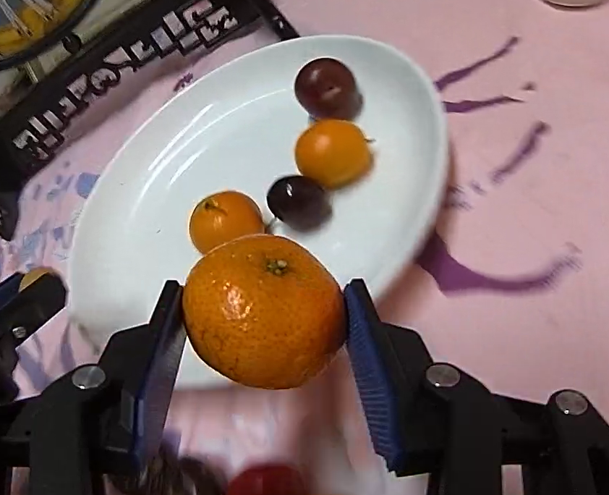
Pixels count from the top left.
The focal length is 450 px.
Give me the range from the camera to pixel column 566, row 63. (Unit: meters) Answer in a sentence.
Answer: Pixel column 566, row 63 sits 0.225 meters from the camera.
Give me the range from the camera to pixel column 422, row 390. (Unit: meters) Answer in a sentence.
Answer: Pixel column 422, row 390 sits 0.081 meters from the camera.
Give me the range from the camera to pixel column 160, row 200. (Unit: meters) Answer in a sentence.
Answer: Pixel column 160, row 200 sits 0.315 meters from the camera.
